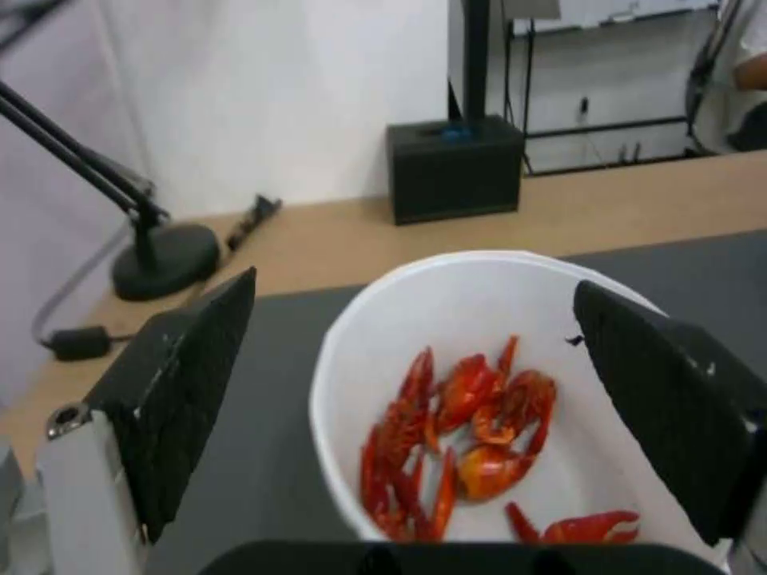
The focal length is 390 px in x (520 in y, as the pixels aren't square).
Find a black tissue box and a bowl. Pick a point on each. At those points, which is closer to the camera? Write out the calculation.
Black tissue box: pixel (451, 168), depth ≈ 59.2 cm
Bowl: pixel (459, 304), depth ≈ 33.4 cm
Compare the depths: 33.4 < 59.2
Closer: bowl
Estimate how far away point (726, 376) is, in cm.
7.6
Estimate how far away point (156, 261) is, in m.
0.551
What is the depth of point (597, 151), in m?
3.007
